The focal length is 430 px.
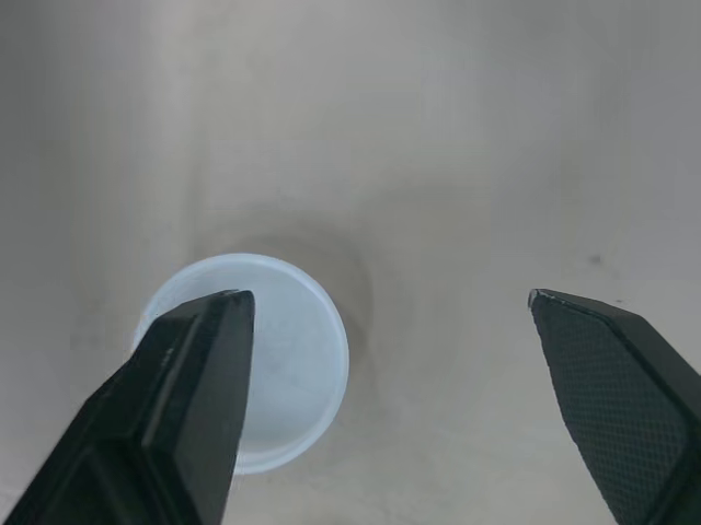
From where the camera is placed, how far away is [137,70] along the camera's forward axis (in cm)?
13.2

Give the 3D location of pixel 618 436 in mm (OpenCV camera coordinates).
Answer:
(44, 29, 70)

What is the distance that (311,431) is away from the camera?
12.3 centimetres

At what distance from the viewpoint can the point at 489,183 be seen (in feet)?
0.439

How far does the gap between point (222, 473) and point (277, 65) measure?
116 mm

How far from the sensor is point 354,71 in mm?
135

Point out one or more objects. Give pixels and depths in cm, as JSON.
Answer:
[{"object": "white lid", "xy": [284, 361], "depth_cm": 12.5}]

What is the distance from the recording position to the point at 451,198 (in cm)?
13.3

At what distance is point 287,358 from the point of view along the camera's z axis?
0.125 meters

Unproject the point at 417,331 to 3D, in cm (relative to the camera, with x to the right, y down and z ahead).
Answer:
(2.0, 2.1, 12.9)

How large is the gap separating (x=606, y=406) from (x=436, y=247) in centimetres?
6.8

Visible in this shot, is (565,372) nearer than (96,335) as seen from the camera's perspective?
Yes

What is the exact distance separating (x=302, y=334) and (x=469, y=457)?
0.061m

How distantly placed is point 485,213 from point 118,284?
0.113 m

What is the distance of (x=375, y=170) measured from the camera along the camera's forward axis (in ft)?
0.438

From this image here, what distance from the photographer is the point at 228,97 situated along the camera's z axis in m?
0.133
